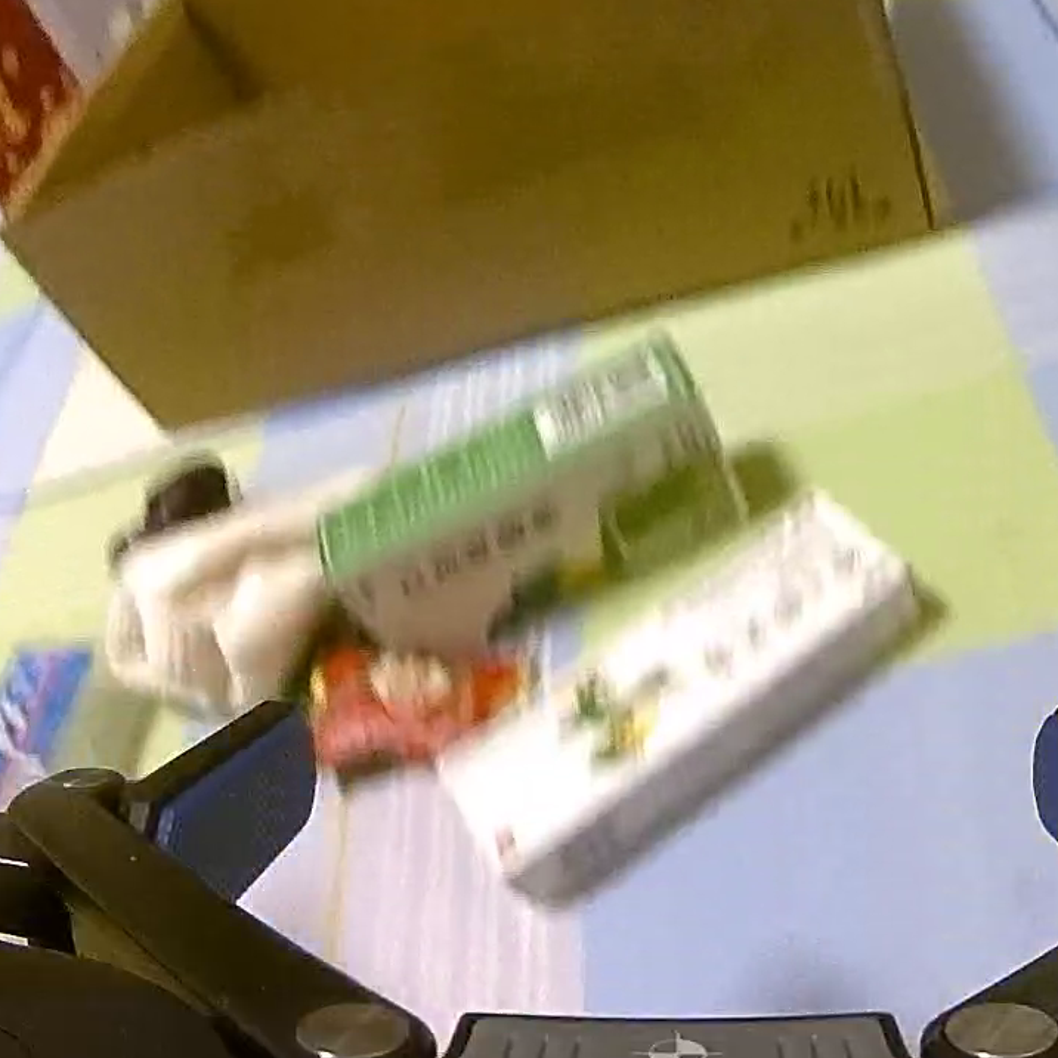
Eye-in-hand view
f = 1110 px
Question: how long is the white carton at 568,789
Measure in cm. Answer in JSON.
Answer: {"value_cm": 12.6}

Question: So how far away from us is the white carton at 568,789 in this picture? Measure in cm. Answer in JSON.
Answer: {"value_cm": 26.1}

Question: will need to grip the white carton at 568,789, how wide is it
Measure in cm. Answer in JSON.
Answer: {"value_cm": 4.7}

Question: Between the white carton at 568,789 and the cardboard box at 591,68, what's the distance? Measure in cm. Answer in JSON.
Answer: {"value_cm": 21.0}

